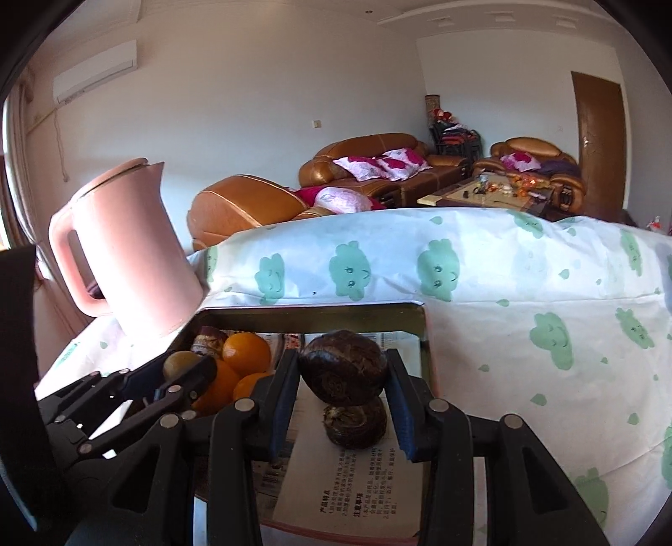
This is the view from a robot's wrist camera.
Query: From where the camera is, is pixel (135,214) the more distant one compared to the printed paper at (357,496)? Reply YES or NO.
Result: YES
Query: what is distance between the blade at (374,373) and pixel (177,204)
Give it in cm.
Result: I can't see the blade here.
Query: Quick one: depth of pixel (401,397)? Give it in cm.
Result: 8.0 cm
